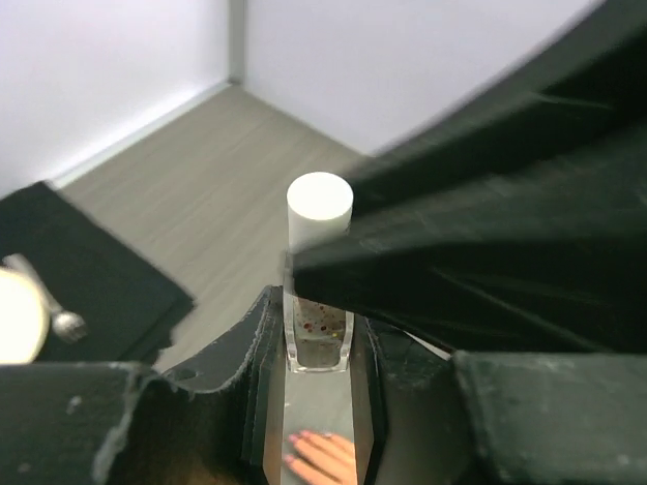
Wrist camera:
What depth would a depth sensor at the camera report for the spot at pixel [227, 360], in mm?
approx. 84 mm
Tell me how far into the scene the spot at pixel [610, 62] sits, measured from the camera. In mm, please.
approx. 72 mm
Tell me how far into the scene the spot at pixel [430, 132] sits, measured from the camera. In mm, please.
approx. 95 mm
How far off is the spot at pixel [343, 134] from whoever took this picture, in mm?
approx. 887 mm
From the camera's viewpoint, is the spot at pixel [29, 261] closer in than the spot at pixel [470, 301]? (yes/no)
no
Tell me the distance from the viewpoint to the spot at pixel [547, 321]. In mm, please.
approx. 78 mm
